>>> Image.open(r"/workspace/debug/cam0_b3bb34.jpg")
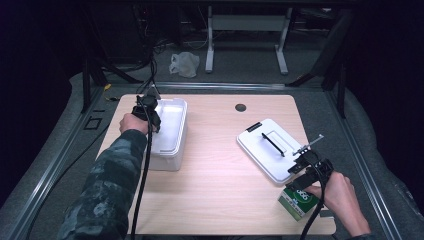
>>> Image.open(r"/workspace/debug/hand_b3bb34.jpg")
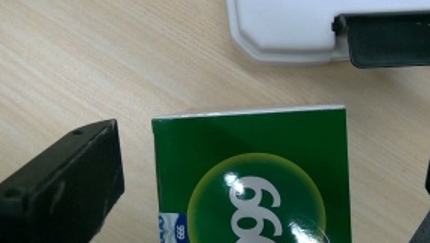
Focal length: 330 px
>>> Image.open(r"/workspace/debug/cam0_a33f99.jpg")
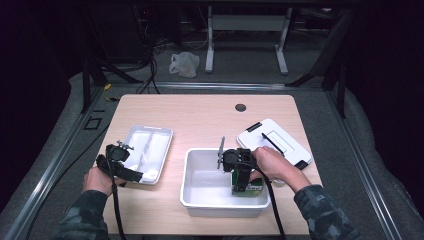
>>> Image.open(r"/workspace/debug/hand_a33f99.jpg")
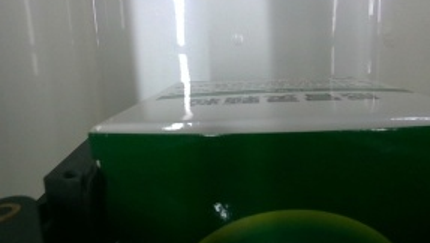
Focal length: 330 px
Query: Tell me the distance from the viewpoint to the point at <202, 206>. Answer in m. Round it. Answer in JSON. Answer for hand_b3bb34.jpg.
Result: {"estimate_m": 0.13}
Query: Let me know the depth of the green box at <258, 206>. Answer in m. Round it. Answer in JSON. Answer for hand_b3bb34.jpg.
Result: {"estimate_m": 0.12}
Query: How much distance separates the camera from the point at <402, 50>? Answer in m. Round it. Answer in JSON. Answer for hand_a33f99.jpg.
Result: {"estimate_m": 0.17}
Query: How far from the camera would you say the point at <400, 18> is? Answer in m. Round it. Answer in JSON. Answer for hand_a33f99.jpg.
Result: {"estimate_m": 0.16}
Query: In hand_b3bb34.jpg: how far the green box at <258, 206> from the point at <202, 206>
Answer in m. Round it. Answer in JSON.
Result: {"estimate_m": 0.02}
